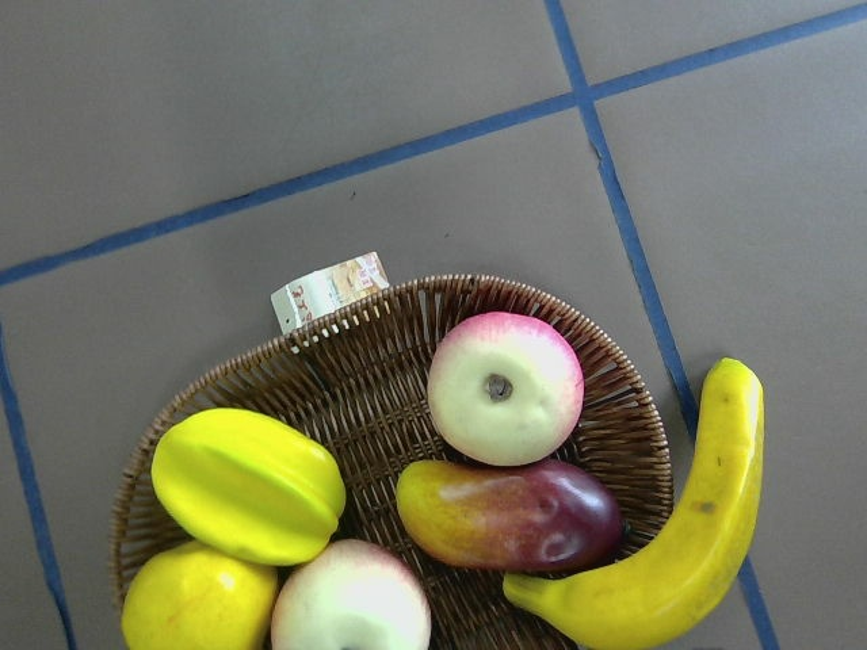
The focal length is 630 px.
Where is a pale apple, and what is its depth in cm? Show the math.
Pixel: (504, 378)
Endpoints: (427, 388), (583, 388)
Size in the image = 583 - 427 = 156 px
Actual size ~ 7.9 cm
Distance = focal length * actual size / size in the image = 630 * 7.9 / 156 = 31.9 cm
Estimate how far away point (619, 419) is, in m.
0.359
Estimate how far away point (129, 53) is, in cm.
41.1
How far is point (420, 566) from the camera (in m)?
0.369
